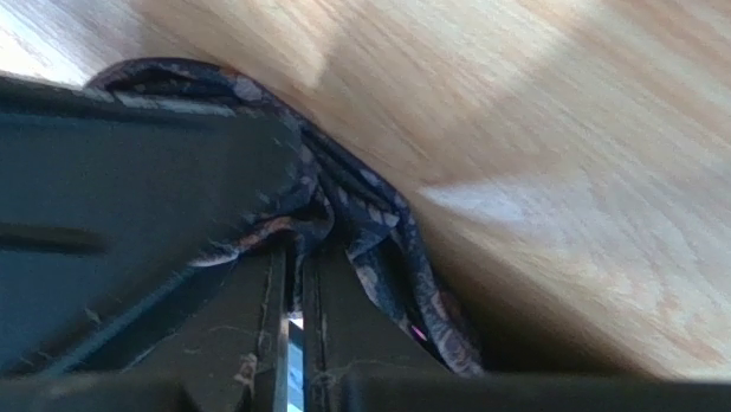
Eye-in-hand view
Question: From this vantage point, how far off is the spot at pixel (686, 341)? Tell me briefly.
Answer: I'd say 12.5 cm.

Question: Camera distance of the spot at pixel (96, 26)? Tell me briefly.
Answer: Roughly 15.6 cm.

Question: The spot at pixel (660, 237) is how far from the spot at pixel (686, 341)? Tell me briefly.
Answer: Somewhere around 2.8 cm.

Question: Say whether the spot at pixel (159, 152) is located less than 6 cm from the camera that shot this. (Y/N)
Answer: N.

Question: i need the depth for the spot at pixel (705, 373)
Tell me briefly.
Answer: Close to 13.1 cm.

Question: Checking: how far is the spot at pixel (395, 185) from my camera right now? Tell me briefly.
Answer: It's 13.8 cm away.

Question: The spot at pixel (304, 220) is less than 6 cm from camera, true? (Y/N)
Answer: N.

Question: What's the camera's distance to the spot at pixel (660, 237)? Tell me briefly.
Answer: The camera is 10.6 cm from the spot at pixel (660, 237).

